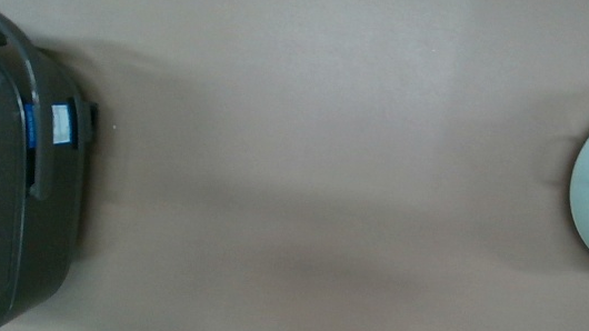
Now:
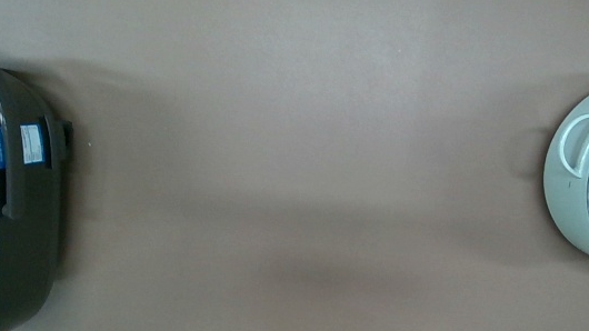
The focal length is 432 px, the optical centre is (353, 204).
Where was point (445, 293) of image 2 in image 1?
[462, 297]
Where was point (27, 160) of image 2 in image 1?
[56, 140]
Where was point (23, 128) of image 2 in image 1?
[54, 108]
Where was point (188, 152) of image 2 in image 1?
[213, 141]
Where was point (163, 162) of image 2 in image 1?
[188, 149]
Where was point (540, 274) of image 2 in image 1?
[559, 283]
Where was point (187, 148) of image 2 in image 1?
[212, 136]
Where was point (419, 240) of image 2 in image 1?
[440, 242]
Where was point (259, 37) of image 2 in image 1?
[292, 28]
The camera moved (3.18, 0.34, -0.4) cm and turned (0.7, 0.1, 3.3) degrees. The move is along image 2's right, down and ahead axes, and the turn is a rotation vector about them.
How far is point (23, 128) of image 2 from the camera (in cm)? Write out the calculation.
Same point in image 1: (54, 108)
Lens distortion: small
Corrected for the turn = (54, 108) rotated by (-0.7, -0.1, -3.3) degrees = (49, 131)
Shift in x = 49 - 23 = 26 px
Pixels from centre = 49 - 353 = -304 px
Depth = (focal length * move right - pixels from centre * move ahead) / shift = (432 * 3.18 - (-304) * (-0.4)) / 26 = (1373.76 - 121.6) / 26 = 1252.16 / 26 = 48.2 cm
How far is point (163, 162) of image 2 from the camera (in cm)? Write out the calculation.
Same point in image 1: (188, 149)
Lens distortion: small
Corrected for the turn = (188, 149) rotated by (-0.7, -0.1, -3.3) degrees = (185, 164)
Shift in x = 185 - 163 = 22 px
Pixels from centre = 185 - 353 = -168 px
Depth = (focal length * move right - pixels from centre * move ahead) / shift = (432 * 3.18 - (-168) * (-0.4)) / 22 = (1373.76 - 67.2) / 22 = 1306.56 / 22 = 59.4 cm
